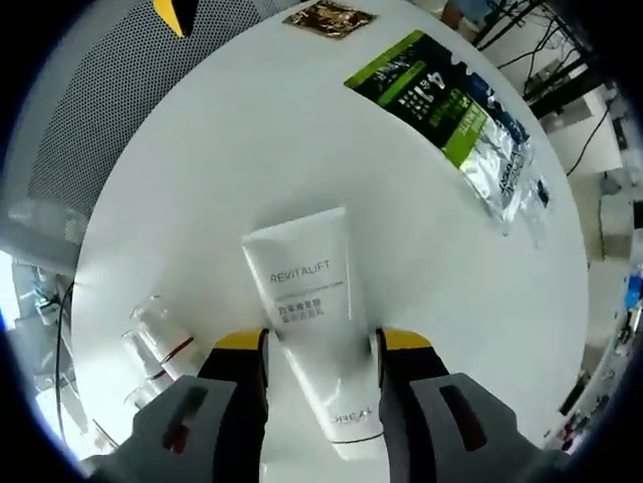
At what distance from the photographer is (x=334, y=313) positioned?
0.104 meters

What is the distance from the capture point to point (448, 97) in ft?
0.366

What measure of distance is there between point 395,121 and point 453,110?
5.2 cm

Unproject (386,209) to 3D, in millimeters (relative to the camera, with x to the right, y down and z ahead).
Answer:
(36, -16, 116)

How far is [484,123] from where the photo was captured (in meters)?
0.112

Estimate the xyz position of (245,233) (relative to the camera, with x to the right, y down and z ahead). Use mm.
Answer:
(-45, -2, 117)

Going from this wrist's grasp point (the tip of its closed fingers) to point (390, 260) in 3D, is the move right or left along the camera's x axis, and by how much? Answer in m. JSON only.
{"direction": "right", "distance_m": 0.027}

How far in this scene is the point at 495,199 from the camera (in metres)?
0.114

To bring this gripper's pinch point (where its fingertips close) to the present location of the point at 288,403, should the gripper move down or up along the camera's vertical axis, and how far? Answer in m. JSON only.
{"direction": "down", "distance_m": 0.067}

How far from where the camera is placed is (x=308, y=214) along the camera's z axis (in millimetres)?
116

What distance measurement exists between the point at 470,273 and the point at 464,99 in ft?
0.433

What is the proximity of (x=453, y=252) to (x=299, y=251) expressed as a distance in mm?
95

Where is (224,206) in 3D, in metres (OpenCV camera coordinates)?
(-0.059, -0.018, 0.117)

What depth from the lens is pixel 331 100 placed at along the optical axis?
11.5 cm

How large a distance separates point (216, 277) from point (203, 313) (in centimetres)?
2.9

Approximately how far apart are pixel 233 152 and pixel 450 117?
148mm

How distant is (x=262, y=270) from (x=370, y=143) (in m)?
0.095

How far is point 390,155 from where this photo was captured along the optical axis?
11.5 cm

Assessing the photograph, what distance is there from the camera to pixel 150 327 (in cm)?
9.8

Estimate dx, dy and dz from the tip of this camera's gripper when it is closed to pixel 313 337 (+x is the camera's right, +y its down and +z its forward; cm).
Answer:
(-1.6, -0.3, -2.6)

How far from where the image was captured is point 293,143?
0.379 feet

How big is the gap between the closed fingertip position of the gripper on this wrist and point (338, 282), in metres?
0.038
